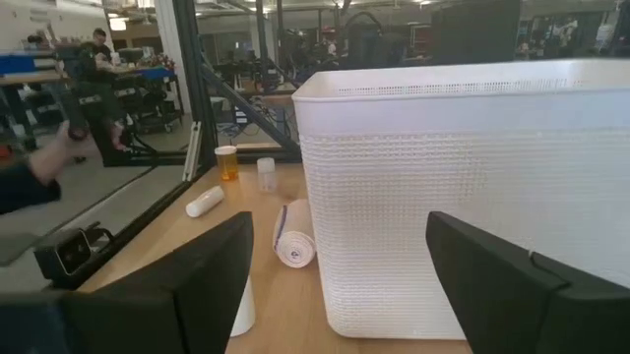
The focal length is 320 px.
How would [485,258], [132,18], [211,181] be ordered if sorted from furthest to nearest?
1. [132,18]
2. [211,181]
3. [485,258]

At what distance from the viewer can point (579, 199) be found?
20.7 centimetres

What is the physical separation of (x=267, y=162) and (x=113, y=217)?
0.913 feet

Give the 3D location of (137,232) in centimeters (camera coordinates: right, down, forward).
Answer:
(-27.4, 8.4, 49.0)

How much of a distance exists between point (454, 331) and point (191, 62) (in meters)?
0.701

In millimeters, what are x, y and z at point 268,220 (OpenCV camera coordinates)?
(-73, 67, 504)

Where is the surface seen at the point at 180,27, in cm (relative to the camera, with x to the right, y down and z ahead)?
(-28.8, -32.6, 68.0)

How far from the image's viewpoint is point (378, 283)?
26.1cm

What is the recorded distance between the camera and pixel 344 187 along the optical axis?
22.4cm

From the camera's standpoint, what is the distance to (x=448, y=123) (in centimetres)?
19.9

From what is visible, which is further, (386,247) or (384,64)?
(384,64)

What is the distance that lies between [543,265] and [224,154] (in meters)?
0.650

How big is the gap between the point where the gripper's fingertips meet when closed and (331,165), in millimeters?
110

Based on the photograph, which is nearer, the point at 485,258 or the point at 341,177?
the point at 485,258

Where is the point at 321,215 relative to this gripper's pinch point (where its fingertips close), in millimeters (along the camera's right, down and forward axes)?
(-6, 9, 124)

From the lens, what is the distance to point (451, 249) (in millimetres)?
91

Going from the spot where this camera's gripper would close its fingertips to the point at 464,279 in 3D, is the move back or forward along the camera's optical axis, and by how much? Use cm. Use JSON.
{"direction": "back", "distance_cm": 2.4}

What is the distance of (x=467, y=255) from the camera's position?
8.3 cm

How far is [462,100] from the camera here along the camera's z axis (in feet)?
0.622

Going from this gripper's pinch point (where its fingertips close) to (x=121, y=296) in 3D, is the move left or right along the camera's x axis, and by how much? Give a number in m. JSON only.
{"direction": "left", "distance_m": 0.044}

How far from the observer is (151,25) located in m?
4.026

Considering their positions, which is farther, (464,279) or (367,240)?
(367,240)

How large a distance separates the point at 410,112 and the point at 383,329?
195mm

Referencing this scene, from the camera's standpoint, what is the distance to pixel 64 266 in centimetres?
36.4

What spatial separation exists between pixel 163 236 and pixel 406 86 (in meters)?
0.402

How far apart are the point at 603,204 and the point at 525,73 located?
232mm

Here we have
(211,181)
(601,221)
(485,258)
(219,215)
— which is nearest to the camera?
(485,258)
